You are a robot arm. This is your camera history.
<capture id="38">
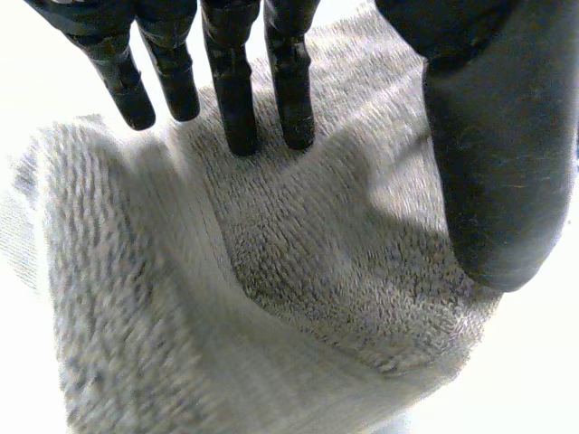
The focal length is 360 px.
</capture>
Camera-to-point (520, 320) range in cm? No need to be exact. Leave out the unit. 20
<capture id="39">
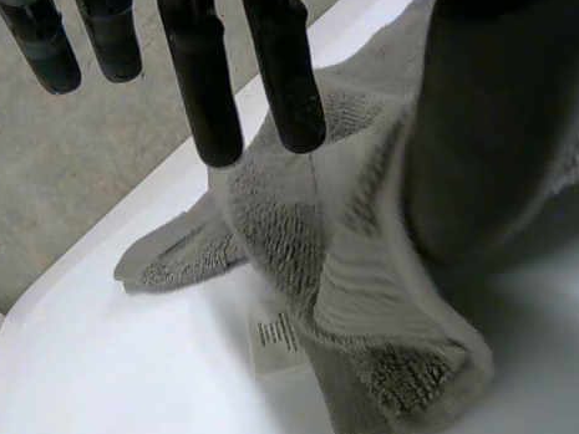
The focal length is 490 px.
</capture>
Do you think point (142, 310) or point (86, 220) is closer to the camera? point (142, 310)
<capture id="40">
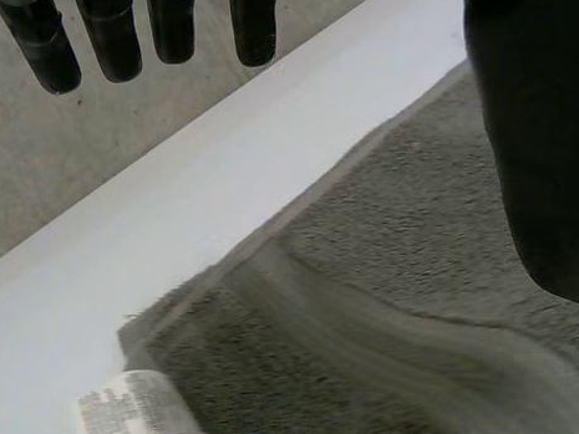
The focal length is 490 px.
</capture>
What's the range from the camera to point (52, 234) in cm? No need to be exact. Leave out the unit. 56
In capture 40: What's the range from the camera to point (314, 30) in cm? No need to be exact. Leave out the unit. 73
